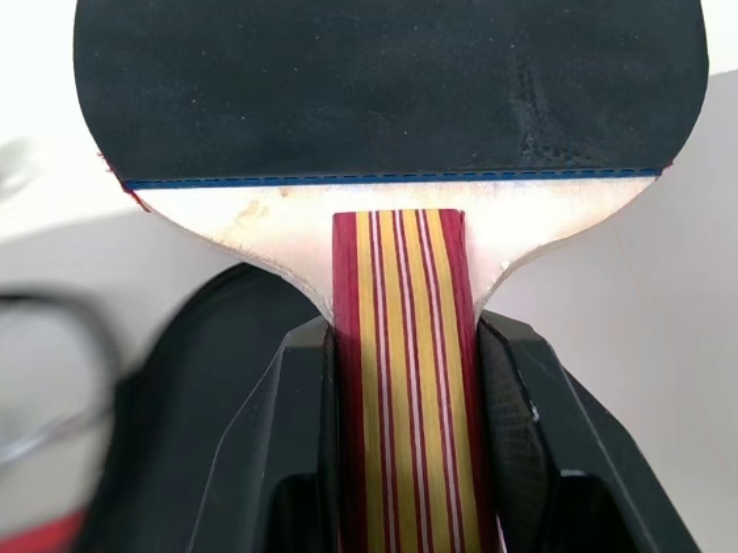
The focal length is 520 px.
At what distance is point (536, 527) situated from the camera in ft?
0.21

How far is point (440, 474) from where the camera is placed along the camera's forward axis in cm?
7.5

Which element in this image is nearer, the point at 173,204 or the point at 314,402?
the point at 314,402

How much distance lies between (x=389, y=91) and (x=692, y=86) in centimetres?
6.7

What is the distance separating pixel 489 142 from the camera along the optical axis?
0.352 feet

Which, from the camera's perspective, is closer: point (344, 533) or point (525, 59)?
point (344, 533)

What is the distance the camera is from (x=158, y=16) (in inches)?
4.39

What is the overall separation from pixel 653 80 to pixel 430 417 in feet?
0.29

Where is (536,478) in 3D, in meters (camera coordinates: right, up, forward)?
(0.020, -0.024, 0.063)

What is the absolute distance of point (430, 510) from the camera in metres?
0.07

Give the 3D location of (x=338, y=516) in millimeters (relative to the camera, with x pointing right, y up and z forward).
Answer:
(-4, -31, 67)

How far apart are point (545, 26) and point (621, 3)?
1.9 cm

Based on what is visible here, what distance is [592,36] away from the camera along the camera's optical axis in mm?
115

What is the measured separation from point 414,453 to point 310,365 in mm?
20

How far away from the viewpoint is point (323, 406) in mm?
66

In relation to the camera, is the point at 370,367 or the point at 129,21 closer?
the point at 370,367

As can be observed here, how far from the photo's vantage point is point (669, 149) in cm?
11.1

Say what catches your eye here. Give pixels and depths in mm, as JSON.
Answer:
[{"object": "table tennis paddle", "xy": [390, 72], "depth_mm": 111}]
